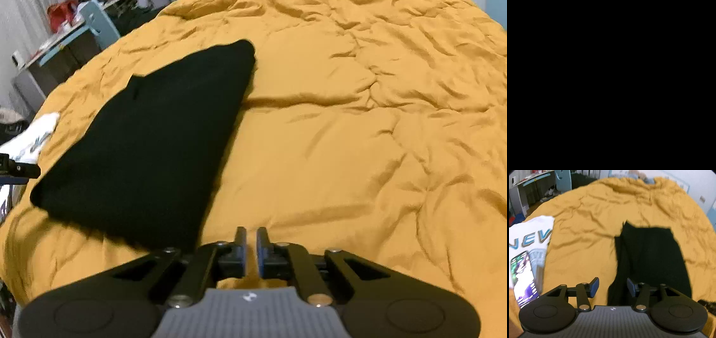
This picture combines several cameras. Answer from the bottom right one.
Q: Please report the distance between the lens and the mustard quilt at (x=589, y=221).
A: About 36.5 cm from the camera.
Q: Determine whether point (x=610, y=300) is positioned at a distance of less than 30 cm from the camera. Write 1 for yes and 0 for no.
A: 1
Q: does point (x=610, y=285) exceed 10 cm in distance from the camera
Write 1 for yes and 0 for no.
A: 1
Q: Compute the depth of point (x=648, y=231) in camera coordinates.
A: The camera is 33.9 cm from point (x=648, y=231).
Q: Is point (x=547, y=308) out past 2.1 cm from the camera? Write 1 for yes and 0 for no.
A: 1
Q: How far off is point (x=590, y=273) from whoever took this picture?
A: 23.0 cm.
